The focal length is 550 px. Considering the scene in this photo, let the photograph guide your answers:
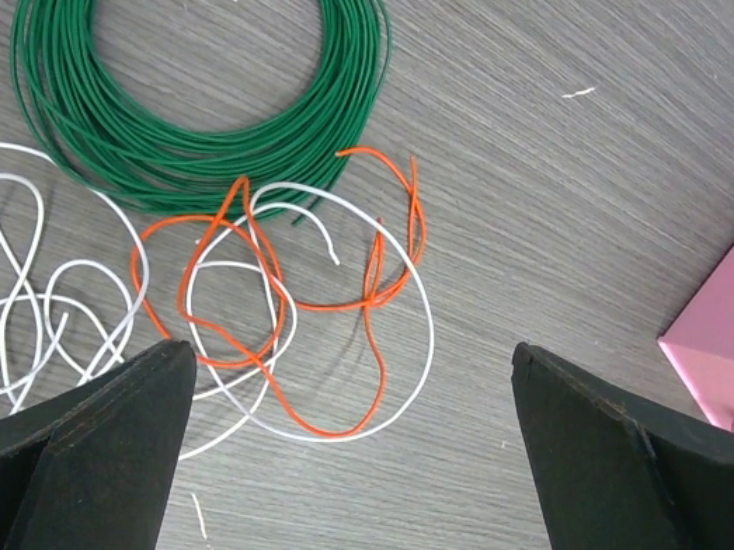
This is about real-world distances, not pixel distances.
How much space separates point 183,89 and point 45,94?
1.95 inches

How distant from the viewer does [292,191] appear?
0.239m

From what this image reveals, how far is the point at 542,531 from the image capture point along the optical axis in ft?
1.094

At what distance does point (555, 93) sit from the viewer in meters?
0.298

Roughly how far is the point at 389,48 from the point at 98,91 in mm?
127

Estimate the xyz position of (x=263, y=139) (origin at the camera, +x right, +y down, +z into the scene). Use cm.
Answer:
(-4.4, -5.7, 23.2)

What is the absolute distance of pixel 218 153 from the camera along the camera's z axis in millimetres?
230

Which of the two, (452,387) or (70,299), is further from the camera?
(452,387)

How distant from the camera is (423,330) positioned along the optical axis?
0.282 m

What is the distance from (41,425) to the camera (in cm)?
8.6

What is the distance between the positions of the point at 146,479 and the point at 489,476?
240mm

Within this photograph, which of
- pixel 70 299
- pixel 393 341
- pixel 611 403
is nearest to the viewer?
pixel 611 403

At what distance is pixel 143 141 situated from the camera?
21.2 cm

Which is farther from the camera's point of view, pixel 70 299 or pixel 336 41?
pixel 336 41

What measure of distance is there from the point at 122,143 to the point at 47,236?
4.6 centimetres

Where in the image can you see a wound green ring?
[195,73]

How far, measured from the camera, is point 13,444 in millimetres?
77

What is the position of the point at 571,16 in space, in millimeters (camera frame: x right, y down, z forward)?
(110, -139, 296)
